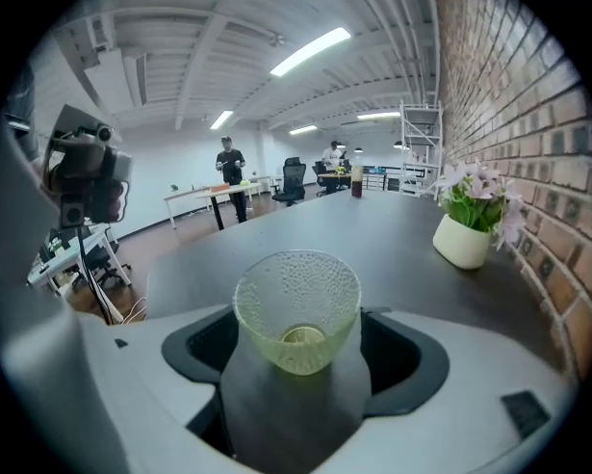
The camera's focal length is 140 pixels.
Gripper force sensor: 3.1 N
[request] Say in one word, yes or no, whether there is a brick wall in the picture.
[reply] Yes
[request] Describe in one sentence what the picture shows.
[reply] A gripper is positioned around a clear, greenish textured cup on a dark table in a bright workspace, with a brick wall to the right and people and desks in the background.
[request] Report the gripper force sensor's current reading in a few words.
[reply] 3.1 N
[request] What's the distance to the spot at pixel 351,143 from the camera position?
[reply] About 4.93 meters
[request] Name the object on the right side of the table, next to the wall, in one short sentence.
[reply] It is a white pot of pale pink flowers with green leaves.
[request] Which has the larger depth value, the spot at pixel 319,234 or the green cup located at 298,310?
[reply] The spot at pixel 319,234
